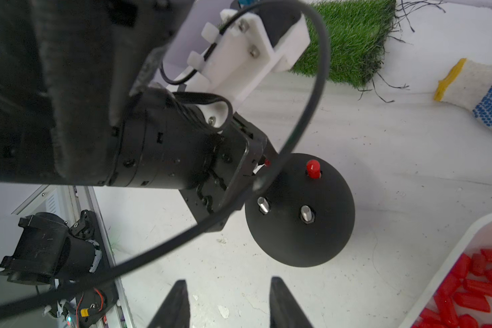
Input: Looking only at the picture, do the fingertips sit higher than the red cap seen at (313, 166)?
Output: No.
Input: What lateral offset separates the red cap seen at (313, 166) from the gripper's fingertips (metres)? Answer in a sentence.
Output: With respect to the gripper tips, the lateral displacement of the red cap seen at (313, 166) is 0.079 metres to the right.
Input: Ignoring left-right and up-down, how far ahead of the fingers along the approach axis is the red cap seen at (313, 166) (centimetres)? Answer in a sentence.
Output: Along the tool axis, the red cap seen at (313, 166) sits beyond the tool tip by 12.2 centimetres.
